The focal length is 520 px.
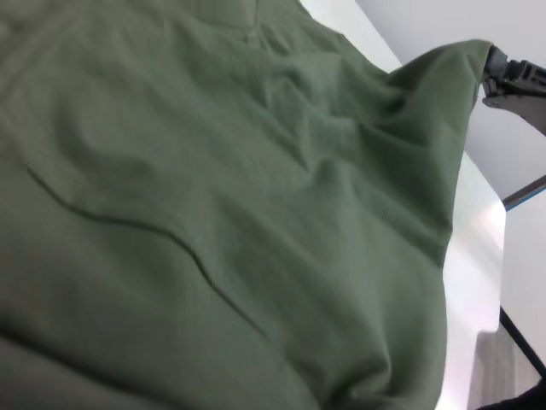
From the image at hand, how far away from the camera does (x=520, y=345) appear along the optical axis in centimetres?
230.6

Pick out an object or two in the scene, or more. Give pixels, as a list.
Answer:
- shirt (214,214)

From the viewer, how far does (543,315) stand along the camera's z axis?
2203 millimetres

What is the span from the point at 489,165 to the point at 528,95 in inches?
14.66

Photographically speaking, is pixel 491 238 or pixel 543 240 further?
pixel 543 240

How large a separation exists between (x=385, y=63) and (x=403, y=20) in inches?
5.28

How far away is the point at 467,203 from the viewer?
2.180 ft

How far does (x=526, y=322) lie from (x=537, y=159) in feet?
5.552

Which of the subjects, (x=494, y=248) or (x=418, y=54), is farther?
(x=418, y=54)

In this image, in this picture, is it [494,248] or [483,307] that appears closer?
[483,307]

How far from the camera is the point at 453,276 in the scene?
480 millimetres

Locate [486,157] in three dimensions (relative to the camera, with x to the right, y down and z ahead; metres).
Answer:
(0.348, -0.081, 0.832)

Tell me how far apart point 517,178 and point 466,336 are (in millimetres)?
487

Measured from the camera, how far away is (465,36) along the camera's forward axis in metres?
0.798

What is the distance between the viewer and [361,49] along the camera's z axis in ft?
2.209

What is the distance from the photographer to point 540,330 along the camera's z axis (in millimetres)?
2230

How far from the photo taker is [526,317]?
2.235 metres

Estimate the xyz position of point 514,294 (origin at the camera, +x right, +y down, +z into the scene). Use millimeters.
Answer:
(1044, 363, 2225)
